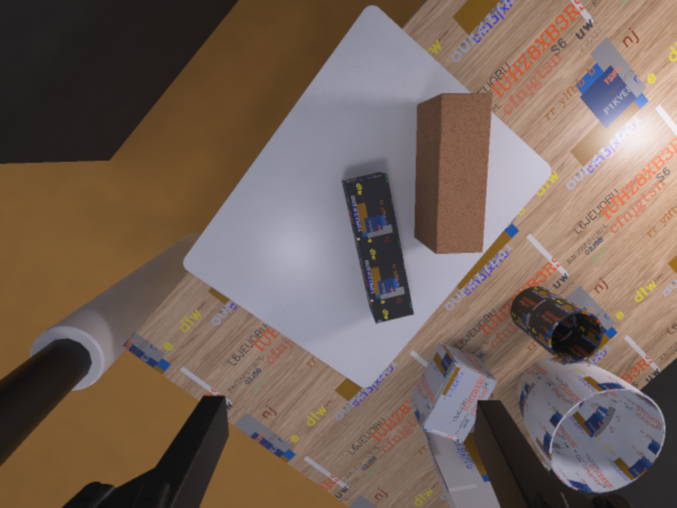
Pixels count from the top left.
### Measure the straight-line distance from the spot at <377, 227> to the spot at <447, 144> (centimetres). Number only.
12

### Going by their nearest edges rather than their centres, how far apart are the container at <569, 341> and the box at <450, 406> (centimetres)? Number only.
7

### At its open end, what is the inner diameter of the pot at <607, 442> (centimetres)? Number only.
14

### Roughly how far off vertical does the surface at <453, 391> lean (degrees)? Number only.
90

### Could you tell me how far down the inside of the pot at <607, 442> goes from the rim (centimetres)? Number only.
11

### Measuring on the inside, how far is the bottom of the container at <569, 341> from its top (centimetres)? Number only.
9

